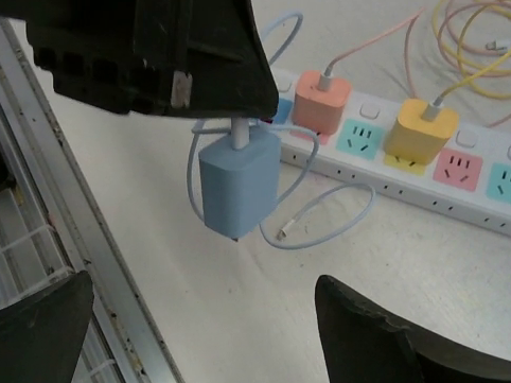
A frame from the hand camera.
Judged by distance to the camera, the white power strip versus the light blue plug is farther.
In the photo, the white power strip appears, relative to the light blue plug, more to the right.
